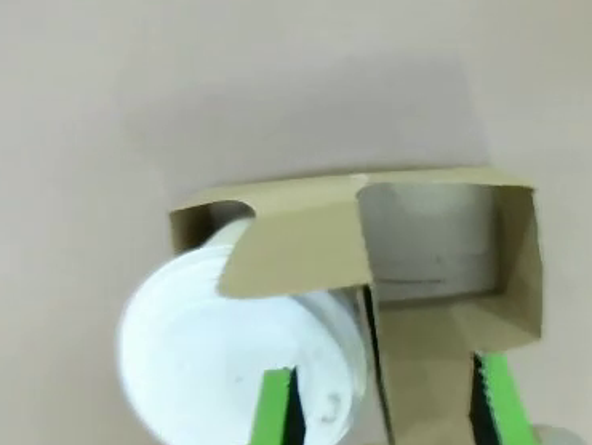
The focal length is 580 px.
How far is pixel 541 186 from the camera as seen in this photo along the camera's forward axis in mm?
350

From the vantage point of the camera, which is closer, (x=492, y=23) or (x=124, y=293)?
(x=492, y=23)

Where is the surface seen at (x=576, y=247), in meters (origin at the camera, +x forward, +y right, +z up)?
(0.355, 0.186, -0.015)

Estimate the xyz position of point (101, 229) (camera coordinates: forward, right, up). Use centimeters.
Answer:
(36.6, -12.7, -0.4)

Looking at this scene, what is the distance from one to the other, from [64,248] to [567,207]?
0.334m

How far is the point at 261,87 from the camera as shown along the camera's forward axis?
1.141ft

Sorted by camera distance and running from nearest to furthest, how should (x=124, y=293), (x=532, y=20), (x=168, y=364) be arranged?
(x=168, y=364) → (x=532, y=20) → (x=124, y=293)

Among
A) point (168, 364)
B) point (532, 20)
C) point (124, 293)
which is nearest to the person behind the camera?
point (168, 364)

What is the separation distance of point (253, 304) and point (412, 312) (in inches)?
7.14

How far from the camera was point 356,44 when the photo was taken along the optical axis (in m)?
0.341

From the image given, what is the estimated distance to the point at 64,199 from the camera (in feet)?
1.195

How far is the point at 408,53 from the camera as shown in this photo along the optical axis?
340 millimetres

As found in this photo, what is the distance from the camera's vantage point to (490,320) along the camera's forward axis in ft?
1.071

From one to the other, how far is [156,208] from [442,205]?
180 millimetres

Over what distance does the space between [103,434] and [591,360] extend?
359mm

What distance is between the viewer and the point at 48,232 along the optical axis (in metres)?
0.368

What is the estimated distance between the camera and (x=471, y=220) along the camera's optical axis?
356 millimetres

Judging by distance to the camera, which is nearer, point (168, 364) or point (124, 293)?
point (168, 364)

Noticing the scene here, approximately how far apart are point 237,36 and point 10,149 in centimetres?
17.0

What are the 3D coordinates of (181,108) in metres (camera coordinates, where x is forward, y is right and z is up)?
(0.352, -0.071, 0.071)

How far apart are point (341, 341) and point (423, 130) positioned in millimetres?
193

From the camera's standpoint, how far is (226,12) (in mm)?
341
